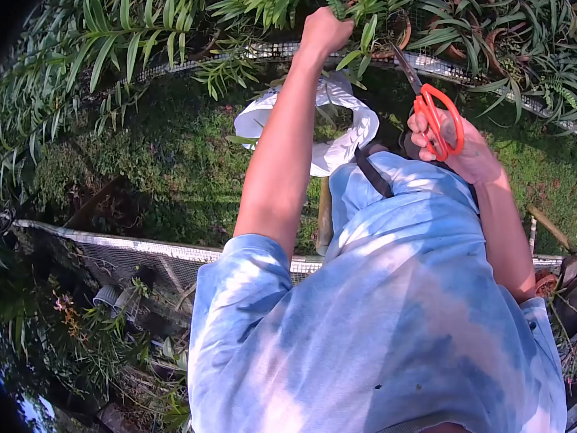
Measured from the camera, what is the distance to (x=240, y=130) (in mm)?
657

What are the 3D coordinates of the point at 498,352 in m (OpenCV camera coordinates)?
(0.180, 0.126, 0.131)

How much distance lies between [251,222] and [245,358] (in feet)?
0.537

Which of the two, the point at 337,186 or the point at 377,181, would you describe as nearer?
the point at 377,181

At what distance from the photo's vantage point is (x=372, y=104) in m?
1.092

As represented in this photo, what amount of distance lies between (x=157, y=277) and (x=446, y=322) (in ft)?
3.428

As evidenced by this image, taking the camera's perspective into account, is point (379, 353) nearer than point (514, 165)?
Yes

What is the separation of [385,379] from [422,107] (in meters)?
0.322

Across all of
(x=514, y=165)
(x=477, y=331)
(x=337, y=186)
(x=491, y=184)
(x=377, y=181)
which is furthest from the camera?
(x=514, y=165)

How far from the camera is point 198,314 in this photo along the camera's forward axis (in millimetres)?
260

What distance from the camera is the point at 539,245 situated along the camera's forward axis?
3.595 ft

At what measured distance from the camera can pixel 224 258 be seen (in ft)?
0.943

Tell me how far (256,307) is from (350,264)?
12.3 cm

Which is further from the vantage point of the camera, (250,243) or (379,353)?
(250,243)

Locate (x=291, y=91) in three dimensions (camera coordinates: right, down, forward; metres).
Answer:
(-0.003, -0.169, 0.301)

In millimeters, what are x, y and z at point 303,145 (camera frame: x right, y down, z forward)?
(18, -92, 310)

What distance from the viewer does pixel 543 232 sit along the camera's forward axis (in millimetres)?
1071

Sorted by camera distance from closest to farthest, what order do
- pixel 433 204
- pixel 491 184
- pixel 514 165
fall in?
pixel 491 184 → pixel 433 204 → pixel 514 165

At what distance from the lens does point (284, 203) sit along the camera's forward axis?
30.9 centimetres

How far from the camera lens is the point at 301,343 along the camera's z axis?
199 millimetres

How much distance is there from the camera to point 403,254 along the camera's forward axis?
25.7 centimetres

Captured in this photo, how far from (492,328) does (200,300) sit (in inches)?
12.82

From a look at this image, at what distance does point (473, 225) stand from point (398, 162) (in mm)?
212
